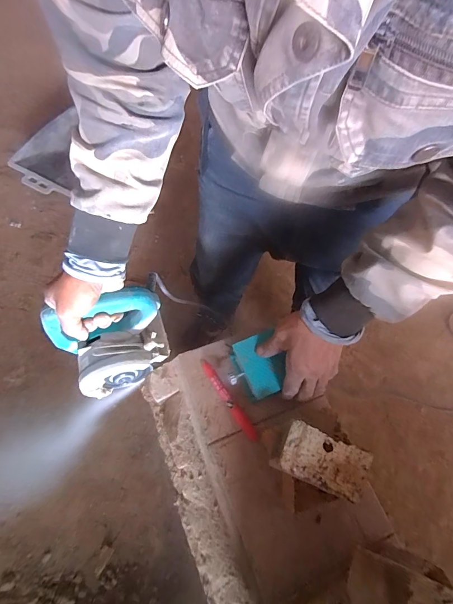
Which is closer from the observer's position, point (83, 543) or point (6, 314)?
point (83, 543)

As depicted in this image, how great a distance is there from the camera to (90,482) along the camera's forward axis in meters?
1.04

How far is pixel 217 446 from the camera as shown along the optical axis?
0.49m

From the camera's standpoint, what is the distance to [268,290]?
1.36 metres

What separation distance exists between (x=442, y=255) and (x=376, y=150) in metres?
0.15

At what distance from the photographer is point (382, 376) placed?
1.24 m

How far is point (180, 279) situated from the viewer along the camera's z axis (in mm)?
1401

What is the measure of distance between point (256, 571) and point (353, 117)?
0.52m

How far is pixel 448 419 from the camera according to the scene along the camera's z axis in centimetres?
119.4

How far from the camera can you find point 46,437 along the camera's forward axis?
1.05 meters

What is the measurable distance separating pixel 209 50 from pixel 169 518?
114.3cm

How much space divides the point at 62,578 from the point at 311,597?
0.85 m

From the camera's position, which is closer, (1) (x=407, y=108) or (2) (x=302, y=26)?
(2) (x=302, y=26)

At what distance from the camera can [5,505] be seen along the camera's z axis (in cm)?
96.8

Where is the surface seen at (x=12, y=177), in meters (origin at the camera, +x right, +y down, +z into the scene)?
(-1.016, -0.591, 1.566)

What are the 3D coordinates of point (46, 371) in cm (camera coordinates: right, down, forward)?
(-62.2, 23.9, 114.1)

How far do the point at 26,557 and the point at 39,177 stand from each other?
1373 mm

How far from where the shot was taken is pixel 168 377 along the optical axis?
54.6 cm

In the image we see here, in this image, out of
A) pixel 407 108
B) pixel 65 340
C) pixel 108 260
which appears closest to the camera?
pixel 407 108

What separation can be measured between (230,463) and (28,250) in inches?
51.33

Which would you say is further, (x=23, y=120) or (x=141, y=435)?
(x=23, y=120)

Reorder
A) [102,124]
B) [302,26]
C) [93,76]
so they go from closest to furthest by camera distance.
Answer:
[302,26] < [93,76] < [102,124]

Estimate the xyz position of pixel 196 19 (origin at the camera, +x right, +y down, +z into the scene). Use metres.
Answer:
(-0.018, -0.174, 0.203)
